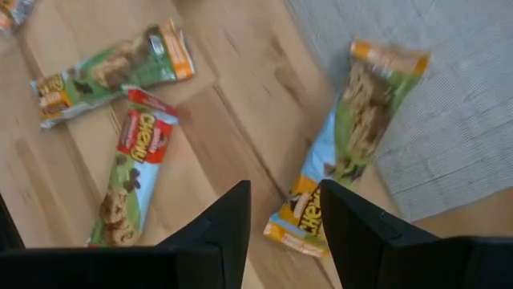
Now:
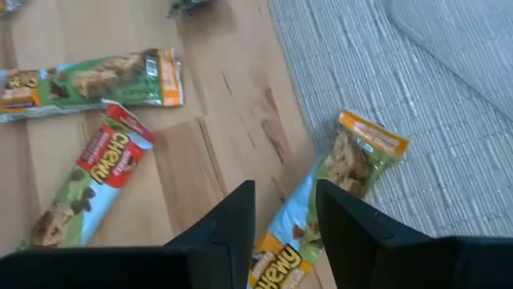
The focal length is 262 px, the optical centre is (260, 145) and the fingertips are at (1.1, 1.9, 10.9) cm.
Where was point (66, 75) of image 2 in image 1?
[84, 72]
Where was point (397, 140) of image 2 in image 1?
[415, 58]
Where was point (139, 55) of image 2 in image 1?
[143, 36]
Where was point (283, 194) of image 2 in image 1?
[308, 138]
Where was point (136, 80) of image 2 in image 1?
[146, 61]
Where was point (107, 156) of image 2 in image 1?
[140, 138]
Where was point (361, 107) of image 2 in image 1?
[372, 32]
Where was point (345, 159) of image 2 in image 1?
[364, 89]
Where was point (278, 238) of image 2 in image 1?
[311, 178]
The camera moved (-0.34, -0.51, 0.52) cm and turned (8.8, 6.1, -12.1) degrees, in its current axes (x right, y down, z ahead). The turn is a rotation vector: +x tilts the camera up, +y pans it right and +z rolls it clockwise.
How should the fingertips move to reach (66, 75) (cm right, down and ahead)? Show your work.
In image 1: (84, 72)
Lens distortion: small
Corrected for the turn = (84, 72) rotated by (-8.8, -6.1, 12.1) degrees = (66, 71)
Disparity in y = 71 - 75 = -4 px, too small to triangulate
Depth: about 16.7 cm
Right of the camera: about -12.6 cm
Down from the camera: about -4.5 cm
Offset = (right, down, depth) - fingertips = (-12.6, -4.5, 16.7) - (1.1, 1.9, 10.9) = (-13.7, -6.4, 5.8) cm
Would closing now pinch that exact spot? no
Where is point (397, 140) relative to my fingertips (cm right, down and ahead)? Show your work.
In image 1: (415, 58)
Lens distortion: small, but the point shifts too little to triangulate reliably
Depth: about 14.5 cm
Right of the camera = (x - centre x) * depth / focal length = (397 - 260) * 14.5 / 262 = 7.6 cm
Down from the camera = (y - centre y) * depth / focal length = (140 - 145) * 14.5 / 262 = -0.3 cm
Offset = (right, down, depth) - fingertips = (7.6, -0.3, 14.5) - (1.1, 1.9, 10.9) = (6.5, -2.2, 3.6) cm
Would closing now pinch that exact spot? no
